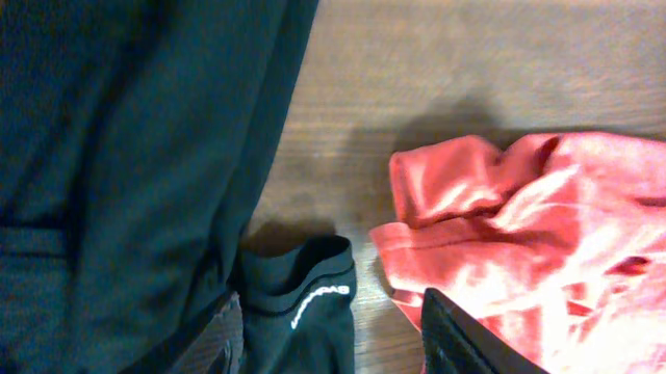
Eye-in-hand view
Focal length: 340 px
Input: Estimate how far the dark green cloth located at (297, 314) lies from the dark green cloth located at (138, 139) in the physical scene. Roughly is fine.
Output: approx. 14 cm
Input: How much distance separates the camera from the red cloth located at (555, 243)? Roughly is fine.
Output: approx. 20 cm
